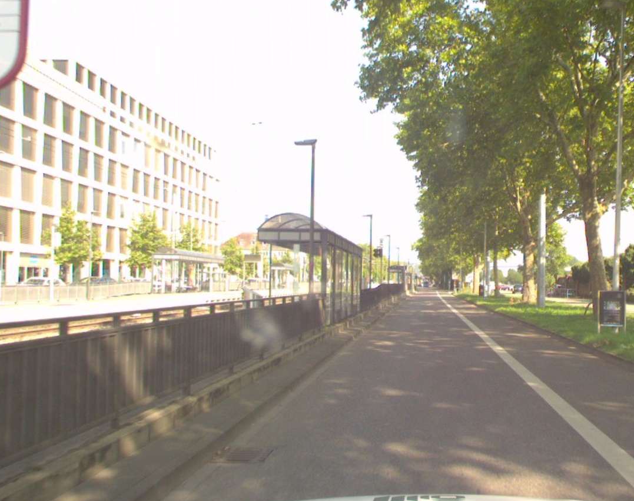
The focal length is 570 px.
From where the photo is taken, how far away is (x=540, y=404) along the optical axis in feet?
21.6

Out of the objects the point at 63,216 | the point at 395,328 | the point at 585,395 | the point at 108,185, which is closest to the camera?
the point at 585,395

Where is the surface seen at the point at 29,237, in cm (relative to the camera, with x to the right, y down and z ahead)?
(-2517, -101, 5687)

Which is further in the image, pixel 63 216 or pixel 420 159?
pixel 63 216

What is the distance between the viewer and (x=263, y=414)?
6855 millimetres

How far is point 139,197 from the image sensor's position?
75.7 meters

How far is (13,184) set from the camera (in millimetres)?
54523

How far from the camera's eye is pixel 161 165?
81.5 metres

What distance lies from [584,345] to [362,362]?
5.20 m

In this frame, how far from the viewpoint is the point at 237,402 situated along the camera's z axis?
6831 mm

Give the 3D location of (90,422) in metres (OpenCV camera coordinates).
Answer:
(-1.68, 1.31, 4.66)

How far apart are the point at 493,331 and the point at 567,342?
358 centimetres

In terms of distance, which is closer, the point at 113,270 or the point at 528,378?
the point at 528,378

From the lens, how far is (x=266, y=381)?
8185mm

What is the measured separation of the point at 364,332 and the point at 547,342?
19.5ft

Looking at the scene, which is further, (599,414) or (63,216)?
(63,216)

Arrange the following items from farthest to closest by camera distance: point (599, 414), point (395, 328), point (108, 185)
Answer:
point (108, 185) > point (395, 328) > point (599, 414)

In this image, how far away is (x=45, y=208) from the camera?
58.4 m

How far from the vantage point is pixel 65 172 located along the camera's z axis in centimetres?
6157

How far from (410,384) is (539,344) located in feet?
20.2

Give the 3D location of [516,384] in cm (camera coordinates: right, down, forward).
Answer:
(298, 195, 799)

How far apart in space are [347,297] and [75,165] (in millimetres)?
51526

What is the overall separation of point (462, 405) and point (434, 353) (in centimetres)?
531
